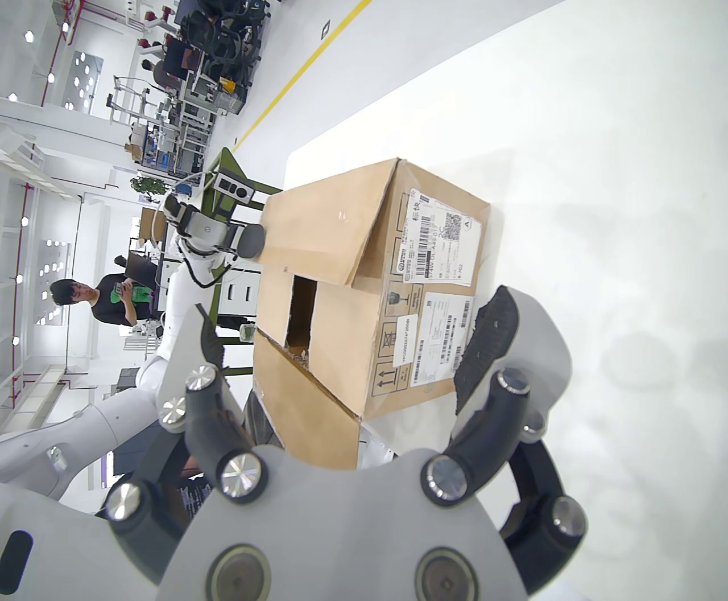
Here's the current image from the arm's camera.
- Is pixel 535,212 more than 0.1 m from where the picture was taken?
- yep
